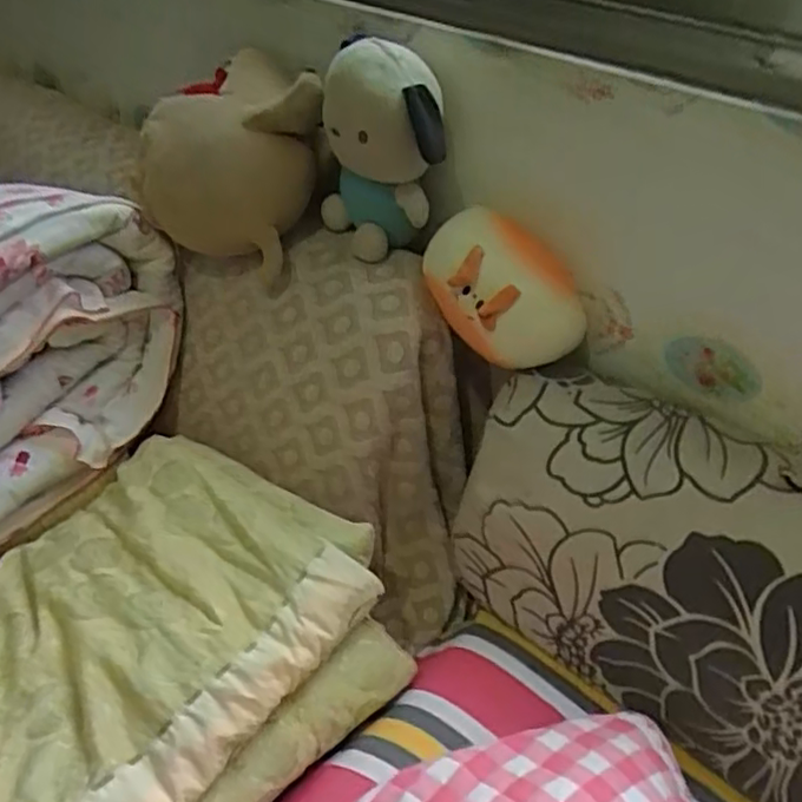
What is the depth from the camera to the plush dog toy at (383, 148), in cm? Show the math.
Edge pixels: (375, 36), (373, 263)
True size parallel to the image plane ≈ 26.2 cm
Size in pixels = √((375 - 373)² + (263 - 36)²) = 227 px
Focal length ≈ 740 px
Depth = focal length × true size / size in pixels = 740 × 26.2 / 227 = 85.4 cm
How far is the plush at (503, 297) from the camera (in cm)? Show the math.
Edge pixels: (441, 226), (568, 354)
True size parallel to the image plane ≈ 19.9 cm
Size in pixels = √((568 - 441)² + (354 - 226)²) = 180 px
Depth = focal length × true size / size in pixels = 740 × 19.9 / 180 = 81.8 cm
